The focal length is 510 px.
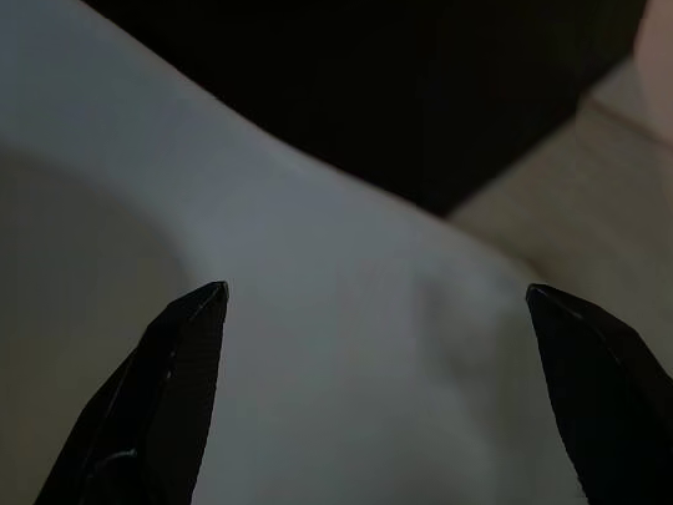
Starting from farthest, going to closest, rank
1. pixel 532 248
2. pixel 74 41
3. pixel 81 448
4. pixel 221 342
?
pixel 532 248, pixel 74 41, pixel 221 342, pixel 81 448

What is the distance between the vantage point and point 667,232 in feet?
2.535

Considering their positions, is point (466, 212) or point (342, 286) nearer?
point (342, 286)

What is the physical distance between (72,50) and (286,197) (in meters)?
0.180

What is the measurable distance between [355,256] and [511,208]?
54.9cm

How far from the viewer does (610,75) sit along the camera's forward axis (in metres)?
0.893

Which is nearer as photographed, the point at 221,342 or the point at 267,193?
the point at 221,342

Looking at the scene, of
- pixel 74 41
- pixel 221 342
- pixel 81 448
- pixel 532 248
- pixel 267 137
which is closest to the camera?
pixel 81 448

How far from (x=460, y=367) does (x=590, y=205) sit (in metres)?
0.615

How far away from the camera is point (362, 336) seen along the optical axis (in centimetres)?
34.5

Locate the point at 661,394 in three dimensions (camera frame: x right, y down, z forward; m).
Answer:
(0.047, 0.021, 0.075)

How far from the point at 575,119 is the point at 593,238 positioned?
0.231m

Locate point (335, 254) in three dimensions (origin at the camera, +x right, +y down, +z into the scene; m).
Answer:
(-0.001, 0.001, 0.378)

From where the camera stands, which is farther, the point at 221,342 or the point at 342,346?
the point at 342,346

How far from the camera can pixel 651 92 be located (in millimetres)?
862

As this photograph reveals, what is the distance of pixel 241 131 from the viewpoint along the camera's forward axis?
419 mm

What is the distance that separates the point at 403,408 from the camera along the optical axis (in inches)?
12.37

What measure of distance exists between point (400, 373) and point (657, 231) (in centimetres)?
64.9

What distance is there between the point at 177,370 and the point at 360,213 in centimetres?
31.0

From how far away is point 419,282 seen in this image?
34.8 centimetres

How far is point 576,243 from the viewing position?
0.792 m

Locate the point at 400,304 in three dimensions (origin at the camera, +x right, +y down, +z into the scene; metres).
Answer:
(0.043, 0.035, 0.346)

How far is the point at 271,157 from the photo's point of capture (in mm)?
419
